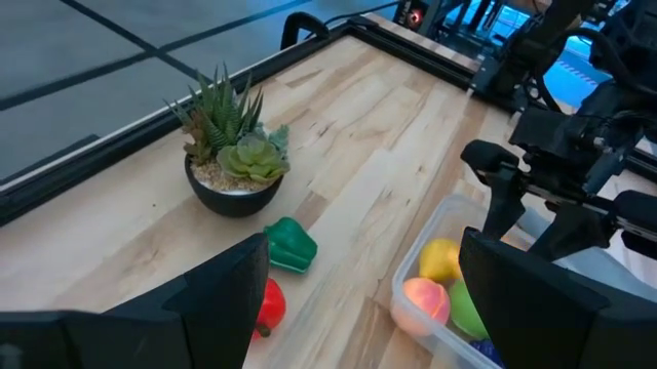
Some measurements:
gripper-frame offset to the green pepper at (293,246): 5 cm to the left, then 11 cm down, then 19 cm forward
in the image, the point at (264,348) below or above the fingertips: below
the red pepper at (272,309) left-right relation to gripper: left
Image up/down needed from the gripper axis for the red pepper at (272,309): down
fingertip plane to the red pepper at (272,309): 13 cm
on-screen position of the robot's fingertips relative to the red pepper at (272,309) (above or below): above
